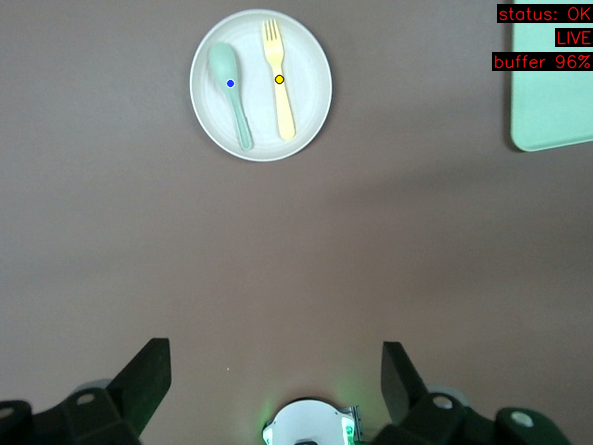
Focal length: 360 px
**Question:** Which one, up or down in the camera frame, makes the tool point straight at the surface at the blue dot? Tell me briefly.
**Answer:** Move the hand up.

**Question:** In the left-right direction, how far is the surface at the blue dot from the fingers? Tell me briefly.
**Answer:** 8.7 cm left, roughly.

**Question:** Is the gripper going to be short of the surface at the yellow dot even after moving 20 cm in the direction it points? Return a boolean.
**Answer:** True

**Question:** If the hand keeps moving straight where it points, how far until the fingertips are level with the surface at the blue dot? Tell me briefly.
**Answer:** About 35.9 cm along the axis.

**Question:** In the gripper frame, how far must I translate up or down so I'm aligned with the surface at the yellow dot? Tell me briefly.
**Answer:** 24.0 cm up in the wrist view.

